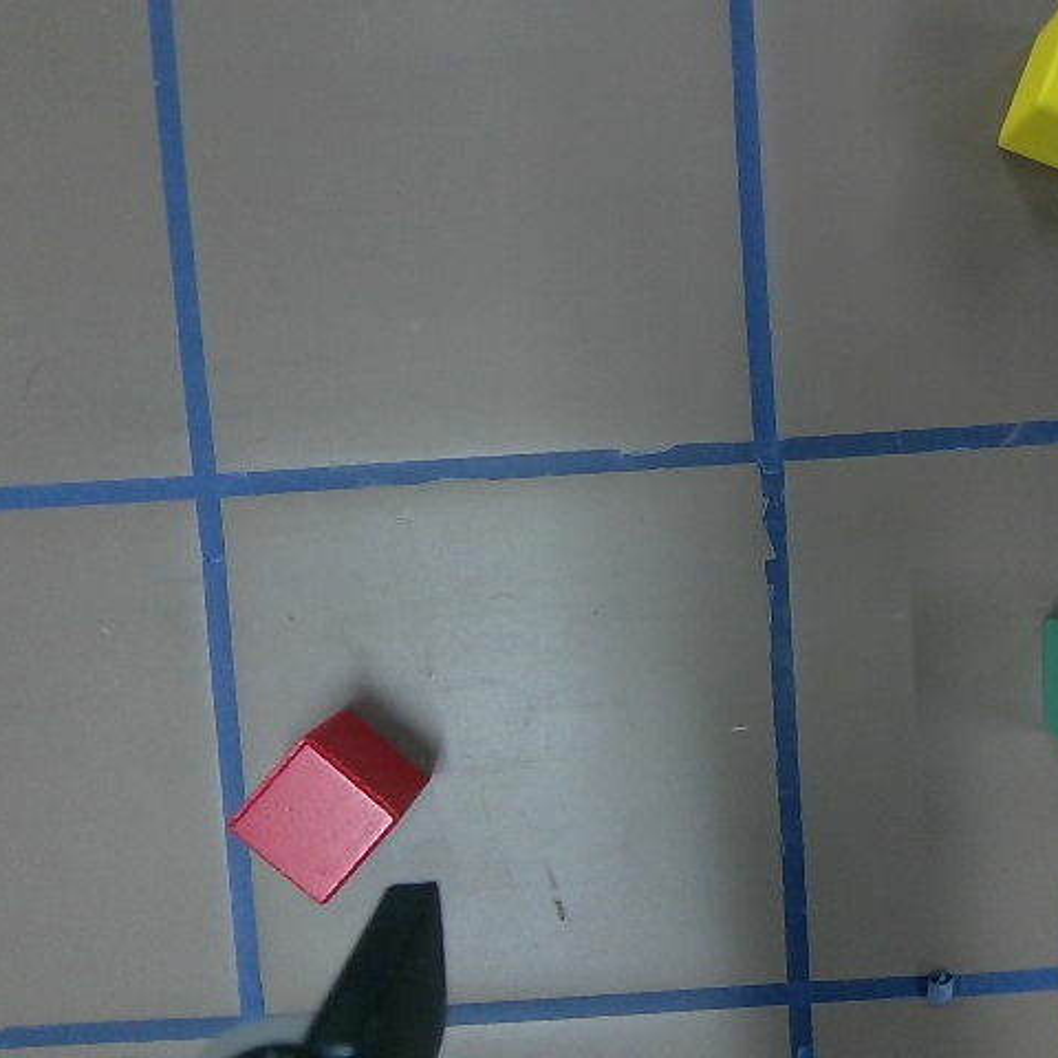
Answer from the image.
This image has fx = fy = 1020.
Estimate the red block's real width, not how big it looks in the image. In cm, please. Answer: 6.4 cm
